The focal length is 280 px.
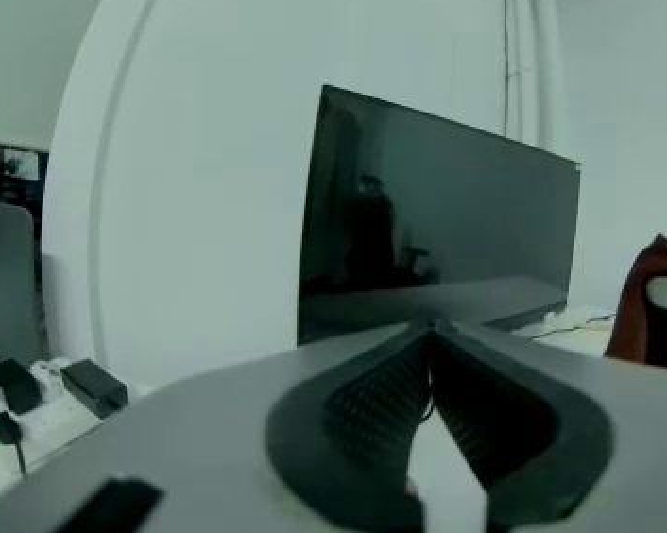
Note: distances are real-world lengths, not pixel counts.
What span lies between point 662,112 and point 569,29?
0.591 metres

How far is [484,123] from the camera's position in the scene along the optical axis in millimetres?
686

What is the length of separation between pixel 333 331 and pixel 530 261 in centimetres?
39.6

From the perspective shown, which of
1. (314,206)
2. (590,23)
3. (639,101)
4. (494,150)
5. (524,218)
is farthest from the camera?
(590,23)

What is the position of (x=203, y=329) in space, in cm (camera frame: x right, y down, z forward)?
(-24.5, 12.3, 56.5)

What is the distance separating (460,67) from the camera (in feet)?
2.039

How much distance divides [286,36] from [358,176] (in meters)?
0.399

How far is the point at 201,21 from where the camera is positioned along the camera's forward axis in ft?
1.429

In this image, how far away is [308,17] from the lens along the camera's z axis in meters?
0.486

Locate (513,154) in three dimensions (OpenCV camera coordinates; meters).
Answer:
(0.314, -0.192, 0.410)

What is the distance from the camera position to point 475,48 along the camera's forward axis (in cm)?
62.4

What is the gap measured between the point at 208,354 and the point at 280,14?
2.263 feet

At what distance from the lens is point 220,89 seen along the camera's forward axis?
482 millimetres

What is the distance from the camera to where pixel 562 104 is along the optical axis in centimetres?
66.4

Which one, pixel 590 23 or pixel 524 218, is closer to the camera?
pixel 524 218

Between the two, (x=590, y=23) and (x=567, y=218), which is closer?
(x=567, y=218)

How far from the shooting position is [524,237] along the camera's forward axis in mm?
462

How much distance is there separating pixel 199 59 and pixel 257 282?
434 mm

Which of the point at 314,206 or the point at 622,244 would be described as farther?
the point at 622,244

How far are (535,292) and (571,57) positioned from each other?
107.7cm

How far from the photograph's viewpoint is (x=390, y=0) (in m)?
0.520

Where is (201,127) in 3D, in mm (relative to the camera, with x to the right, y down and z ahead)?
(-255, -234, 491)

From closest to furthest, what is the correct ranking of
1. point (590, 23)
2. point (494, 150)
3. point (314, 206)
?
1. point (314, 206)
2. point (494, 150)
3. point (590, 23)
